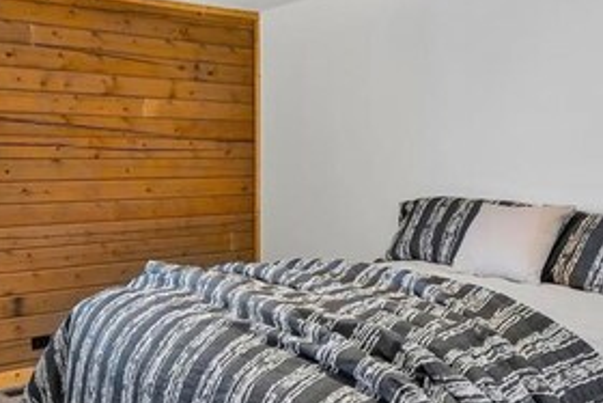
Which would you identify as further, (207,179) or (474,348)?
(207,179)

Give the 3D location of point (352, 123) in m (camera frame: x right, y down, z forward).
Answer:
(0.31, -0.51, 4.62)

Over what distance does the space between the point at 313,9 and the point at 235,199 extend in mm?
1482

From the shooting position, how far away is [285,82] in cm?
505

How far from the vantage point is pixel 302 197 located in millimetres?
4959

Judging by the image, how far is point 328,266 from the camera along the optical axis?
9.96 feet

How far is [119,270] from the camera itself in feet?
14.9

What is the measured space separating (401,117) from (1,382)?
2862 millimetres

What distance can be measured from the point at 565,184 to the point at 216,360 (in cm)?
222

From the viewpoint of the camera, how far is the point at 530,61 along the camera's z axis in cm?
375

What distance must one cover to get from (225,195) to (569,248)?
2495mm

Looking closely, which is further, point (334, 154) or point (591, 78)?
point (334, 154)

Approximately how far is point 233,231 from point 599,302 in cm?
274

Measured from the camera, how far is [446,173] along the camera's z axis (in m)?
4.12

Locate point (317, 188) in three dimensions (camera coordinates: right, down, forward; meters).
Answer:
(0.09, -0.09, 4.86)

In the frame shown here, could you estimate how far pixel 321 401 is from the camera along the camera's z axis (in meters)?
1.84

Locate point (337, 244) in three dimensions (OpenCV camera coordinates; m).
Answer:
(0.21, 0.28, 4.73)

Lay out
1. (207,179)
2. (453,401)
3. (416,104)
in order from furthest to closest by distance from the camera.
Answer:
(207,179) → (416,104) → (453,401)

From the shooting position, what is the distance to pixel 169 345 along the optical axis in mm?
2272

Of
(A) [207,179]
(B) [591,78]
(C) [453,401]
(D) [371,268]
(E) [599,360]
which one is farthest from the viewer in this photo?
(A) [207,179]

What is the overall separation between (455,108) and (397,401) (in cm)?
251

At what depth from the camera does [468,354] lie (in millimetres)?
2197
